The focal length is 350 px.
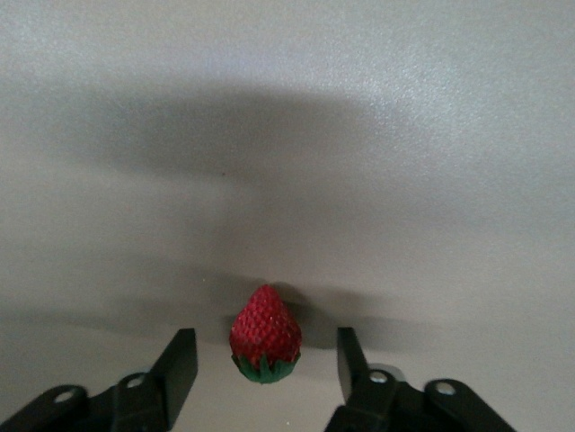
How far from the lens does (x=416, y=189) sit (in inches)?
5.65

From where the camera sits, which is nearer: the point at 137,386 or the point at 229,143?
the point at 137,386

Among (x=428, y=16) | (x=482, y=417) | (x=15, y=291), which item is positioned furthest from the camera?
(x=15, y=291)

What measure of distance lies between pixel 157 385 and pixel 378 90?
0.437 ft

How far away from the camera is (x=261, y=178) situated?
0.146 metres

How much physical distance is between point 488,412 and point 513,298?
3.08 inches

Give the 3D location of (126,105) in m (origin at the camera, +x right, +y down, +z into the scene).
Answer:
(-0.067, -0.046, 0.141)

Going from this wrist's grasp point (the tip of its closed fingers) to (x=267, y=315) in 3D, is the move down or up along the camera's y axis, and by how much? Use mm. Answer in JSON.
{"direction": "up", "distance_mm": 19}

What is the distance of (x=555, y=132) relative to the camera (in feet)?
0.440

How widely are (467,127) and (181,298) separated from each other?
14.5 cm

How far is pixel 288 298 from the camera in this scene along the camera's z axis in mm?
162

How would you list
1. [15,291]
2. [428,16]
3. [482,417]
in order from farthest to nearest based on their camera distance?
[15,291], [428,16], [482,417]

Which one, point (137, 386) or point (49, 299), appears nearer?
point (137, 386)

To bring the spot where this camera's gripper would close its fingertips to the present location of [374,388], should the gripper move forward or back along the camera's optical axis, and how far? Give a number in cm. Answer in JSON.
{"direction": "back", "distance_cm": 5.6}

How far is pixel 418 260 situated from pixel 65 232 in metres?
0.160

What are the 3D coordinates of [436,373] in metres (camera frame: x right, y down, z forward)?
(0.072, 0.076, 0.168)

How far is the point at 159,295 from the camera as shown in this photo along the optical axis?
0.542 ft

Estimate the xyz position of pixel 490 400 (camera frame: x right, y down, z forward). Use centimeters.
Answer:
(10.0, 9.1, 17.1)

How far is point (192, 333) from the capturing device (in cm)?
15.5

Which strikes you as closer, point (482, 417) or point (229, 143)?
point (482, 417)

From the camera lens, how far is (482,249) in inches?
5.87

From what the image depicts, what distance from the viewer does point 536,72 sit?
128 mm

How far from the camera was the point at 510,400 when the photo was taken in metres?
0.170

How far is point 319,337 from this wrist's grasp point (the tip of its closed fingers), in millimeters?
25

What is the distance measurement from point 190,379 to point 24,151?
0.122m

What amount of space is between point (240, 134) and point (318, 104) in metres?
0.034

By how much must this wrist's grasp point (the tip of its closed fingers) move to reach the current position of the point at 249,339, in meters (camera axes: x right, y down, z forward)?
(-0.006, -0.010, -0.023)
